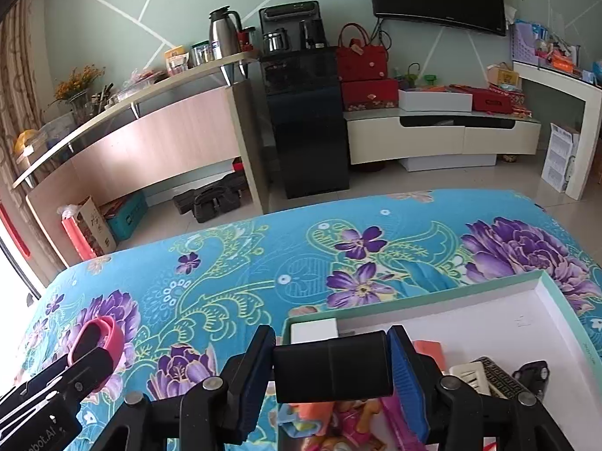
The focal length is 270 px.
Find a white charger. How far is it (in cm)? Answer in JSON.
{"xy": [313, 329], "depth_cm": 23.8}
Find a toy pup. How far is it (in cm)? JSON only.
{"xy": [334, 449], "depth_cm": 15.2}
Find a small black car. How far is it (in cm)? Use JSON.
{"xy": [531, 371], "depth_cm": 16.0}
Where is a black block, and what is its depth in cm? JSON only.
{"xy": [332, 371], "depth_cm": 10.0}
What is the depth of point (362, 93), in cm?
118.1
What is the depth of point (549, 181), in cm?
122.9
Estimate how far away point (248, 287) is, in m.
0.317
